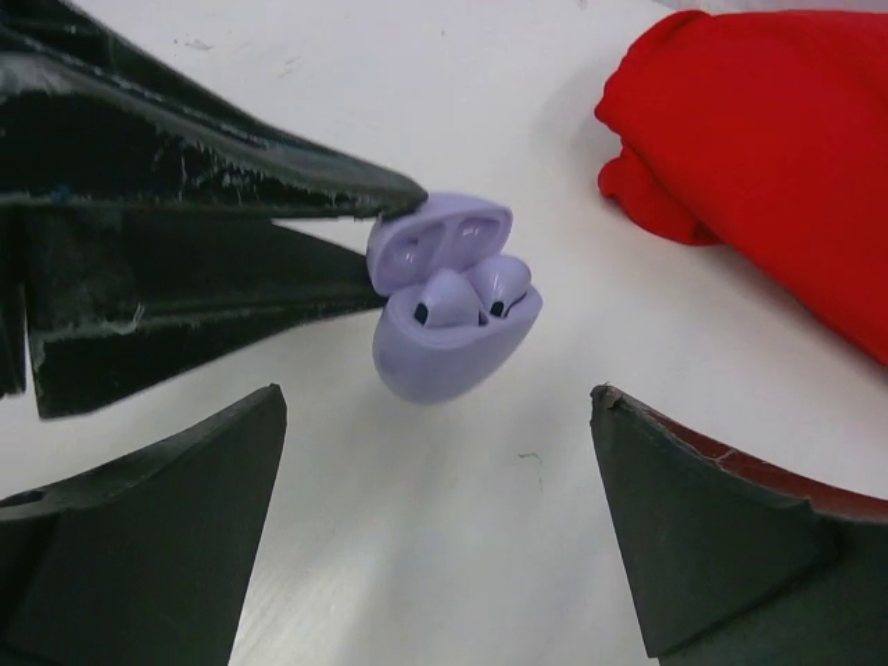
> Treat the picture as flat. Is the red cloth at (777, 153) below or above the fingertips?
above
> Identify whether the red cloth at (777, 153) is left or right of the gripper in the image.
right
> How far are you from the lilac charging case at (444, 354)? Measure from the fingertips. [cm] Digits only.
3.0
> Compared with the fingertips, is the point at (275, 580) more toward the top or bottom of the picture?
bottom
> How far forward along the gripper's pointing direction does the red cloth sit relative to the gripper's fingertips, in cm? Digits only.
15.7
